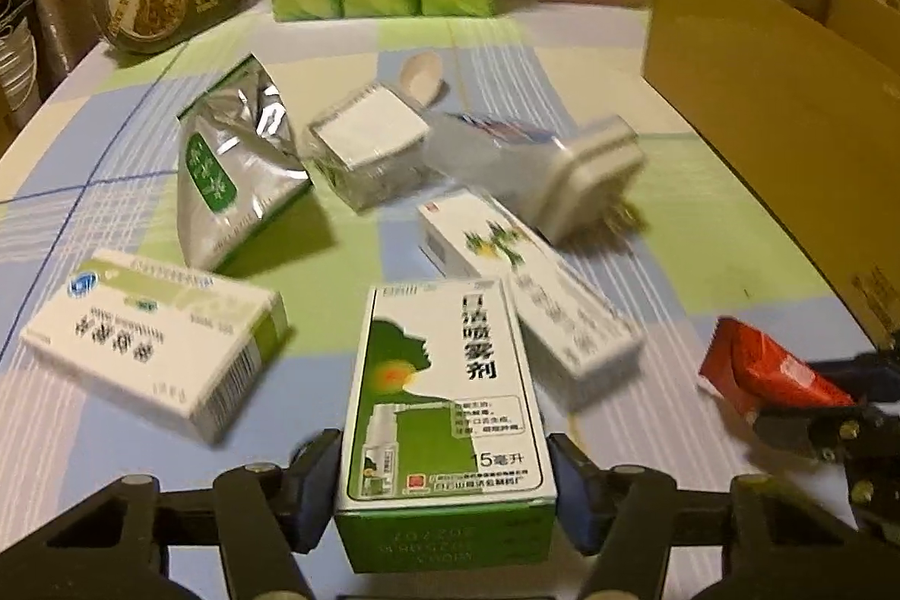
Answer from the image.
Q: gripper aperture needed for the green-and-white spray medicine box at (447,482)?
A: 4.9 centimeters
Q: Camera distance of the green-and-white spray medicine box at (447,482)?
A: 12.5 centimeters
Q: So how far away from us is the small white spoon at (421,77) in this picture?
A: 41.9 centimeters
